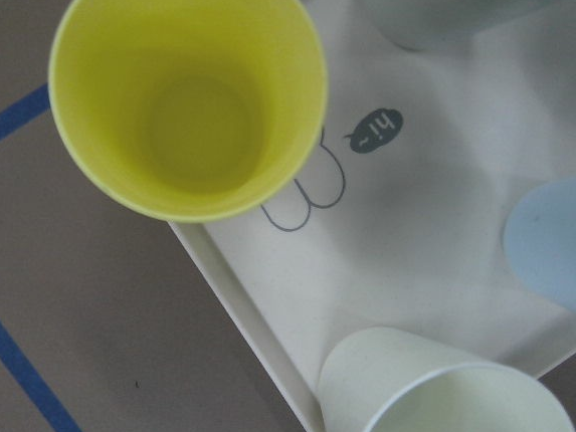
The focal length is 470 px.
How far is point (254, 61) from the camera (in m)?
0.177
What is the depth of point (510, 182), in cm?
22.8
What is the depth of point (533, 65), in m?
0.225
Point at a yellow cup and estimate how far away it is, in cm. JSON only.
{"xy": [188, 96], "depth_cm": 20.7}
